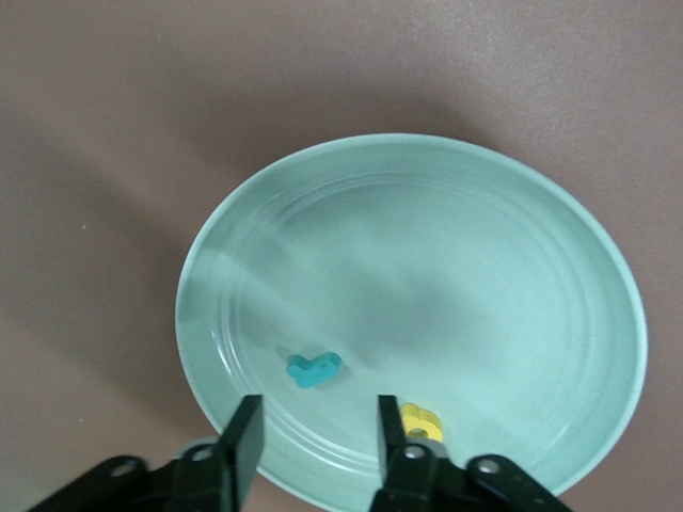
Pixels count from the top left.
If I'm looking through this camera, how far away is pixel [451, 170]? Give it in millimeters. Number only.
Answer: 153
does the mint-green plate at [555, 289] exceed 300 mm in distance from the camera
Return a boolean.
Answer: false
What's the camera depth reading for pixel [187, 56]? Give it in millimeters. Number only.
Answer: 168
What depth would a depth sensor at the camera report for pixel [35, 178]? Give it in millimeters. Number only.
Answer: 203
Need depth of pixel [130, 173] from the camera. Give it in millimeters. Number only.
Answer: 193
